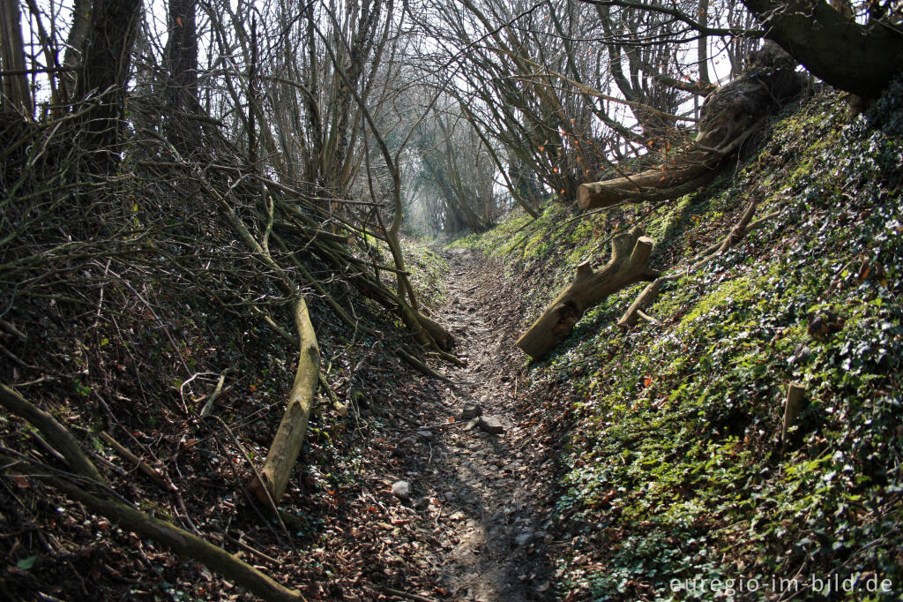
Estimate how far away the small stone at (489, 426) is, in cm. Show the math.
Edge pixels: (478, 423), (503, 426)
True size ≈ 30.1 cm
Apparent size = √((503 - 478)² + (426 - 423)²) = 25 px
Focal length ≈ 530 px
Depth = focal length × true size / apparent size = 530 × 30.1 / 25 = 638.1 cm
